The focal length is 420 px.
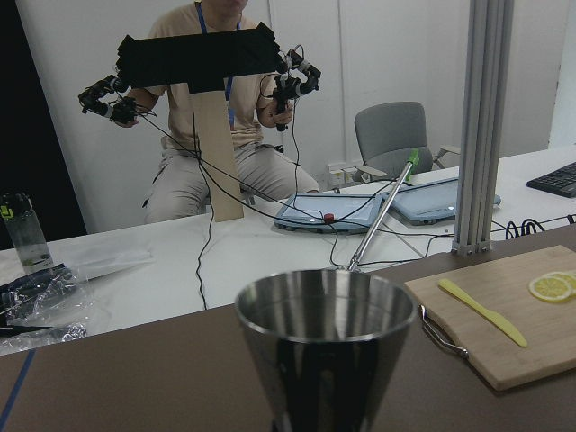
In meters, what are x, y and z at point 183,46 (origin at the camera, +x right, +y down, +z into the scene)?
(-0.278, -0.454, 1.105)

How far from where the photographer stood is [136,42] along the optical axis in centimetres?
107.6

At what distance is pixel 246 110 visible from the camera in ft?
5.45

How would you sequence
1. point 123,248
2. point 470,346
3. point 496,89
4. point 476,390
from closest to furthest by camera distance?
point 476,390, point 470,346, point 496,89, point 123,248

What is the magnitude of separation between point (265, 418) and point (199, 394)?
10.1 centimetres

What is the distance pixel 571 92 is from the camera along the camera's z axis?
2256mm

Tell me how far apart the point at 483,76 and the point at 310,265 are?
56.1 centimetres

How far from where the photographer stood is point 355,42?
8.386ft

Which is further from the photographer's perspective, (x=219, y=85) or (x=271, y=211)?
(x=271, y=211)

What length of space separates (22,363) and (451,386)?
62.5cm

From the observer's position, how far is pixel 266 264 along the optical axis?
3.457 feet

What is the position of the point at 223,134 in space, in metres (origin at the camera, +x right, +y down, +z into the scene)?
(-0.189, -0.244, 1.222)

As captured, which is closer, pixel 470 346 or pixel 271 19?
pixel 470 346

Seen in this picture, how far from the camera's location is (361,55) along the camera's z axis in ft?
8.53

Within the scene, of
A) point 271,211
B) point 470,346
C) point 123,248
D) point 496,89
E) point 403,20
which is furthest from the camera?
point 403,20

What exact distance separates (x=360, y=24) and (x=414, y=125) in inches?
30.30

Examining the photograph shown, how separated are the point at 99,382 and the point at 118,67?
82.9cm

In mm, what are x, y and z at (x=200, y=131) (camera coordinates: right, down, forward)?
(-254, -248, 1203)

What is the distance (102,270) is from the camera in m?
1.04

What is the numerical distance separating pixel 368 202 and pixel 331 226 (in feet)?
0.58

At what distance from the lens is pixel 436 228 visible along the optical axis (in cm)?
114.5

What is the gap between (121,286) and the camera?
1015 millimetres

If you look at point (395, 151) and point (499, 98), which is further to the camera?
point (395, 151)
